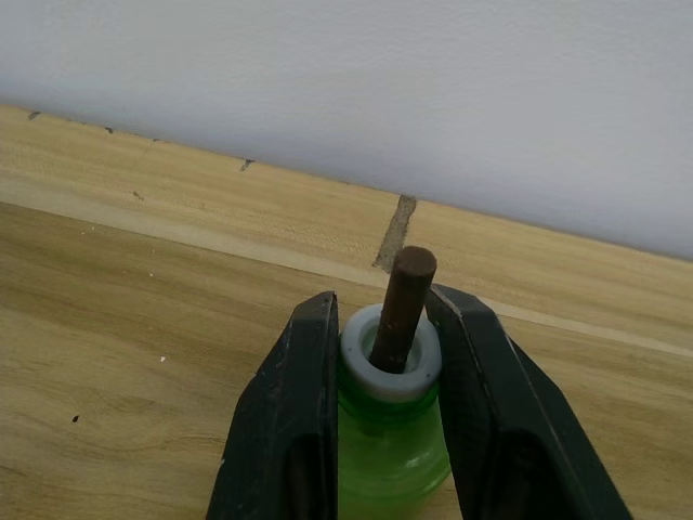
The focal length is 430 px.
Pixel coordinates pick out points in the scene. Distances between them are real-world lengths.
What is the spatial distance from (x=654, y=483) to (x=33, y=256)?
0.712 feet

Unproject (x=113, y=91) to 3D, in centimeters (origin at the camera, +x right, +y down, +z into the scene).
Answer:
(-11.6, -8.4, 20.7)

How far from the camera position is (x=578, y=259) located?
0.191 metres

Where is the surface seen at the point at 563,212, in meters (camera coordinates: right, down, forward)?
(0.112, -0.024, 0.216)

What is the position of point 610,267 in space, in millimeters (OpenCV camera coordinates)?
(120, 3, 191)

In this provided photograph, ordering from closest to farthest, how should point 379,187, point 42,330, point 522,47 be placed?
1. point 42,330
2. point 522,47
3. point 379,187

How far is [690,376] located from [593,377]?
0.139 ft

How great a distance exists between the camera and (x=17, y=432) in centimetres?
10.7

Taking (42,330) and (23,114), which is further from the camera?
(23,114)

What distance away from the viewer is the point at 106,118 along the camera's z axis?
218 mm

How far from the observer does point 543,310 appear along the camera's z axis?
166mm

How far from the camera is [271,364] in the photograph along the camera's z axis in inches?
2.80

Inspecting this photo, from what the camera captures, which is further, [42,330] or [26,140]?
[26,140]

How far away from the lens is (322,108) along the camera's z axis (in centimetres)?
19.7

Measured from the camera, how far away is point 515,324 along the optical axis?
15.9cm

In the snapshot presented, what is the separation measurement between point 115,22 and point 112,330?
0.454ft

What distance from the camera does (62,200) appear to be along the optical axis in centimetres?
16.2

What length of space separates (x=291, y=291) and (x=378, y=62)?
0.103 m

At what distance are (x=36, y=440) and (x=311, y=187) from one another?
0.424 ft

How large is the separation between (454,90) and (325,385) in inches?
6.12

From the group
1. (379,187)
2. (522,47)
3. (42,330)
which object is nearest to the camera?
(42,330)

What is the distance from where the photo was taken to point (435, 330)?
0.086m
